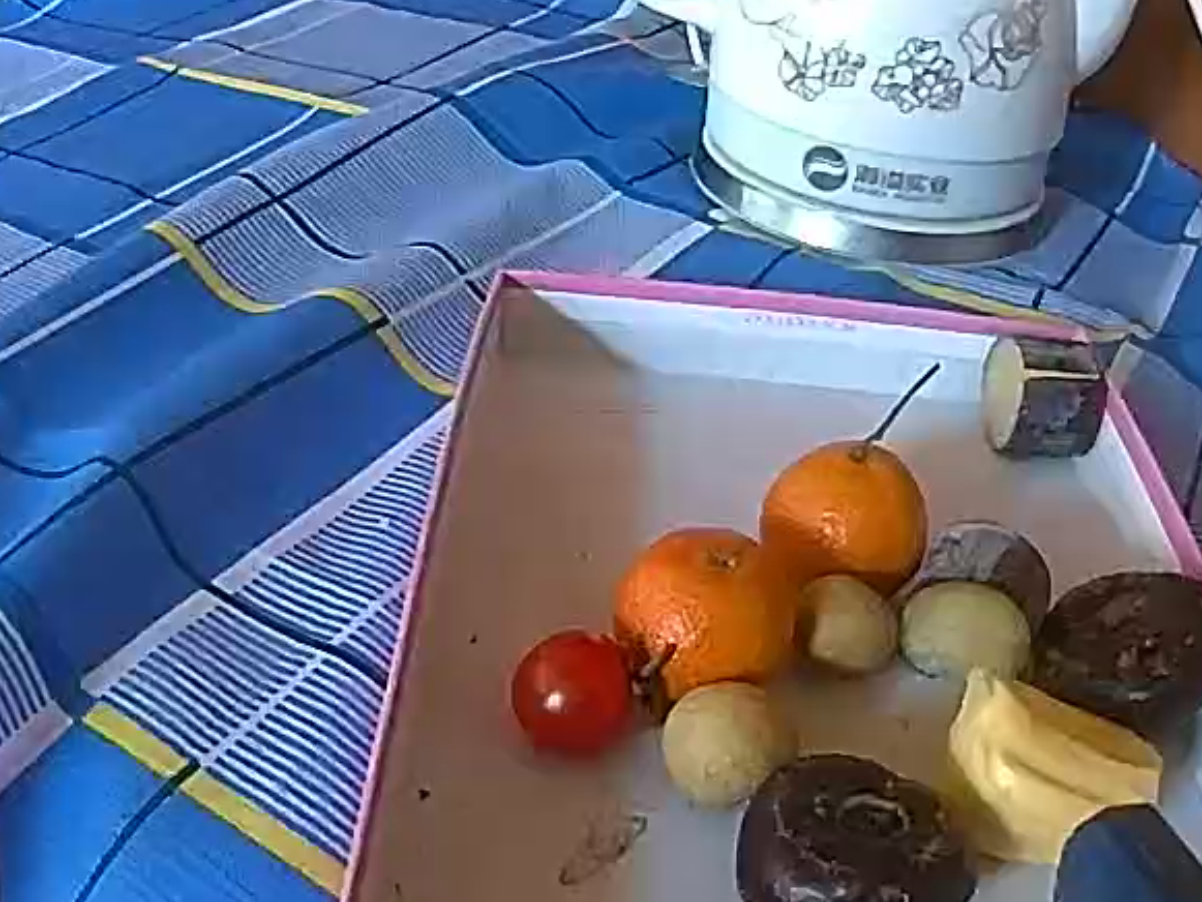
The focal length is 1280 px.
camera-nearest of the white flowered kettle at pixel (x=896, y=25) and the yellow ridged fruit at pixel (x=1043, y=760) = The yellow ridged fruit
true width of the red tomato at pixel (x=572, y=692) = 2.7 cm
